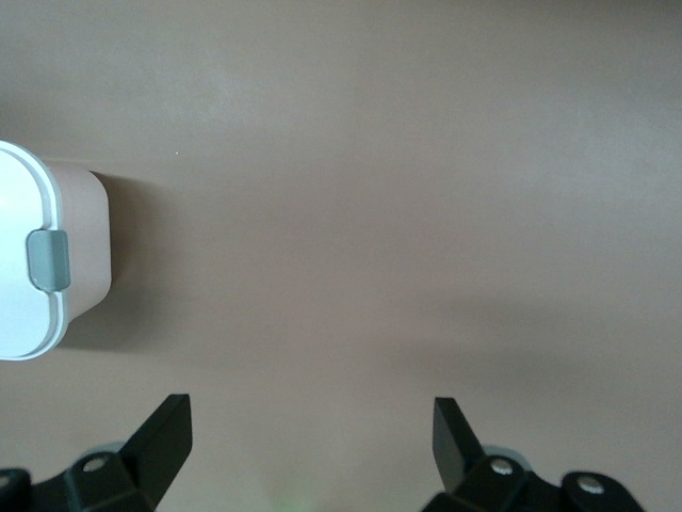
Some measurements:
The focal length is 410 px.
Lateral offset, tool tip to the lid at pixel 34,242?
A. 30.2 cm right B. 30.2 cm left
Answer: B
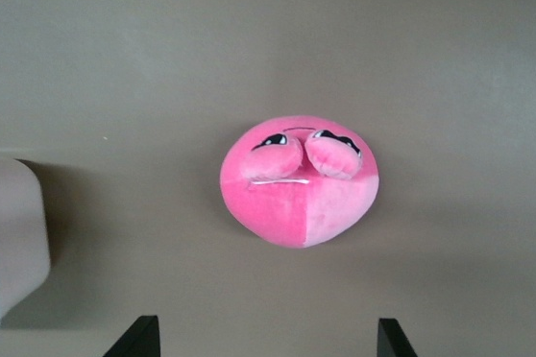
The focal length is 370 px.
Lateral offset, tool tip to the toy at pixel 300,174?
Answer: 1.6 cm right
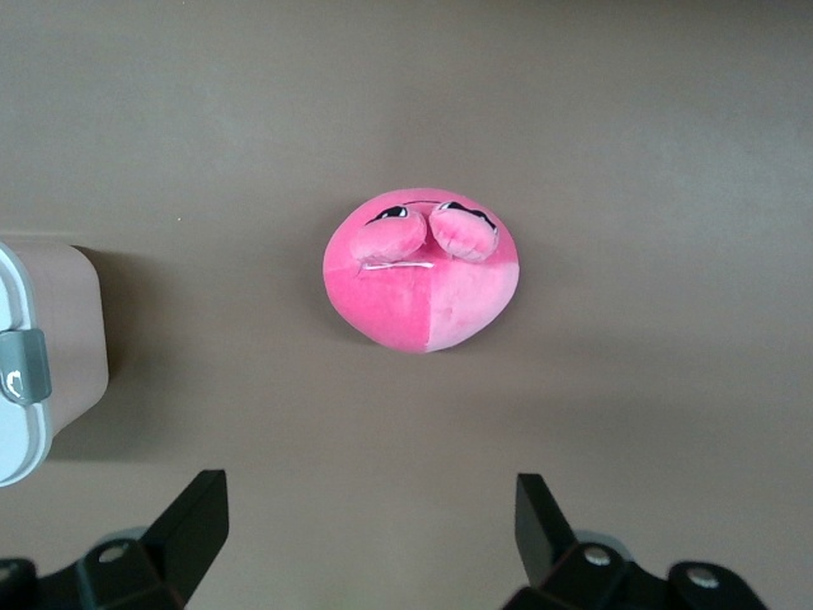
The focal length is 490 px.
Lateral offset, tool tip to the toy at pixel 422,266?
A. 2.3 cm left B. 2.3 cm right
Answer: B
